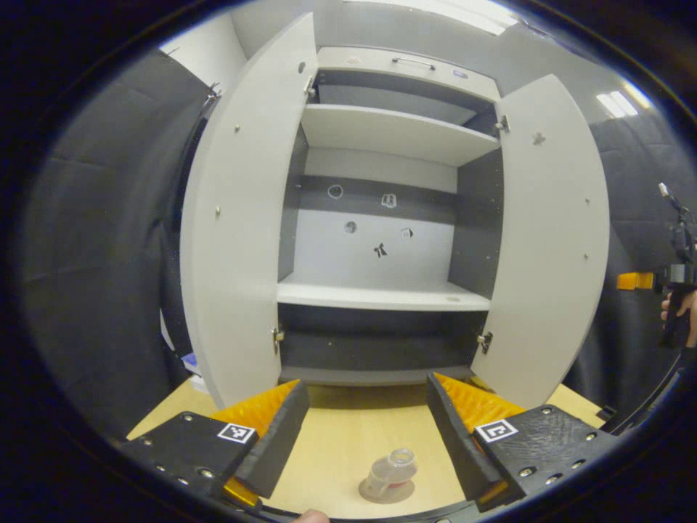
What is the distance between the camera and the spot at pixel <525, 237> in mm? Return JSON.

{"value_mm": 377}

Say the depth of the spot at pixel <464, 203>. Answer in mm. Return JSON.

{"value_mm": 654}

whats closer to the camera the spot at pixel <327, 419> or the spot at pixel <395, 322>
Return JSON.

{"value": "spot at pixel <327, 419>"}

